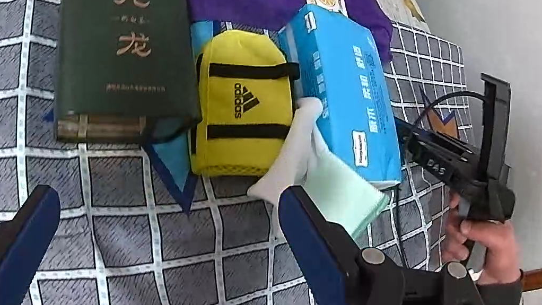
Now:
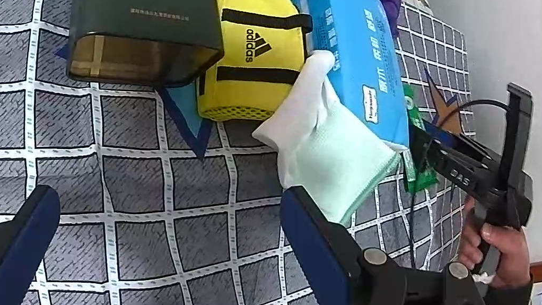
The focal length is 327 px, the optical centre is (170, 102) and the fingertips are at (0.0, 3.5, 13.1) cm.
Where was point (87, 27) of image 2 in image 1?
[67, 107]
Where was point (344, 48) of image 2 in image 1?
[332, 94]
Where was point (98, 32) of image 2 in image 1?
[78, 111]
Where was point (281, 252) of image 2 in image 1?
[270, 292]
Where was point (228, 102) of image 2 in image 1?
[220, 161]
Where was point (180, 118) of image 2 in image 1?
[166, 173]
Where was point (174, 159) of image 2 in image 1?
[161, 214]
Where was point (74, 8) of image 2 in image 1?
[57, 74]
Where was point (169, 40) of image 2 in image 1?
[148, 114]
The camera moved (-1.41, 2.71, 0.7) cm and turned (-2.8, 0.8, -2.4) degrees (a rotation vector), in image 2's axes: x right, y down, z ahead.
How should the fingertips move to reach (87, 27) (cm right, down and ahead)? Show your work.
Same point in image 1: (67, 107)
Lens distortion: small
Corrected for the turn = (67, 107) rotated by (2.8, -0.8, 2.4) degrees = (62, 87)
Shift in y = 87 - 27 = 60 px
Pixels from centre = 87 - 102 = -15 px
Depth = (focal length × move down - pixels from centre × move ahead) / shift = (327 × 2.71 - (-15) × 0.7) / 60 = (886.17 - (-10.5)) / 60 = 896.67 / 60 = 14.9 cm
Right of the camera ≈ -4.0 cm
Down from the camera ≈ -3.6 cm
Offset = (right, down, depth) - fingertips = (-4.0, -3.6, 14.9) - (0.0, 3.5, 13.1) = (-4.0, -7.1, 1.8) cm
Between the fingers? no
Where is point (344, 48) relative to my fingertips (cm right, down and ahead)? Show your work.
Same point in image 1: (332, 94)
Lens distortion: too large to triangulate
Estimated depth ≈ 21.7 cm
Right of the camera ≈ 13.0 cm
Down from the camera ≈ -4.1 cm
Offset = (right, down, depth) - fingertips = (13.0, -4.1, 21.7) - (0.0, 3.5, 13.1) = (13.0, -7.6, 8.6) cm
Between the fingers? no
